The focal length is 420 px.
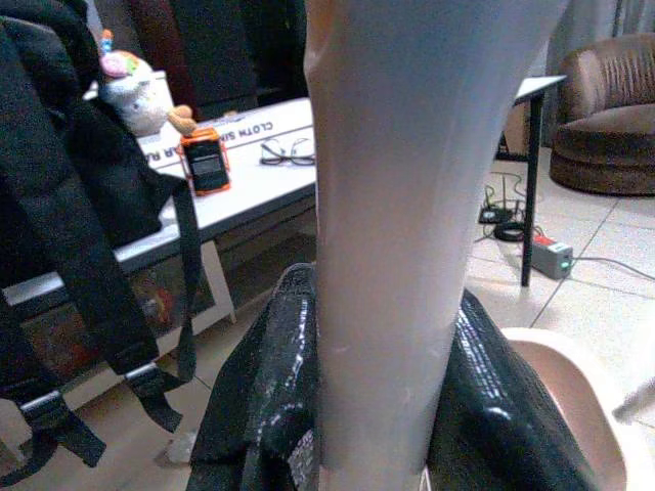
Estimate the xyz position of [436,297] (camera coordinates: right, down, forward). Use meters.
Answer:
(0.014, 0.007, 0.055)

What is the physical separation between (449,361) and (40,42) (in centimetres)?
39.7

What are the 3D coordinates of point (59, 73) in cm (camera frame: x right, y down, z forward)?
(-21.8, -14.1, 34.1)

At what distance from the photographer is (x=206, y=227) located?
0.500m

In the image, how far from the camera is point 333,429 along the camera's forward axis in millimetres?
70

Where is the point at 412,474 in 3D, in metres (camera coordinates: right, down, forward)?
(0.015, 0.040, 0.074)

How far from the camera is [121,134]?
0.452m

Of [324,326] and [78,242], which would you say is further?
[78,242]

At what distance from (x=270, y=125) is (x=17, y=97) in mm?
644

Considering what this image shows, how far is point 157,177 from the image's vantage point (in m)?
0.479

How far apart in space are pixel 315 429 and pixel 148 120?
0.499 meters

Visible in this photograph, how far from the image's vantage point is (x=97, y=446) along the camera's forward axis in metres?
0.398

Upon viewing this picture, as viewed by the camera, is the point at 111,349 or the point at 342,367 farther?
the point at 111,349

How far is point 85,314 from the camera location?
0.354m

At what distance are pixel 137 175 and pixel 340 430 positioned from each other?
0.460m

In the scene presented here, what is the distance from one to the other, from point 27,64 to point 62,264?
0.502ft

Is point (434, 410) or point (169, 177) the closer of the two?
point (434, 410)

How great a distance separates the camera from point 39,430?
0.365 m

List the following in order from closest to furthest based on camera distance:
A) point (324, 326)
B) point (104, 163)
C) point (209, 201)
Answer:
1. point (324, 326)
2. point (104, 163)
3. point (209, 201)

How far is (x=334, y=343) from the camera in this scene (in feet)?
0.201

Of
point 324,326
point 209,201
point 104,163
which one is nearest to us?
point 324,326

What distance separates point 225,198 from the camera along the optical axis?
586mm

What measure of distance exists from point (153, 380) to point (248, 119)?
2.138ft
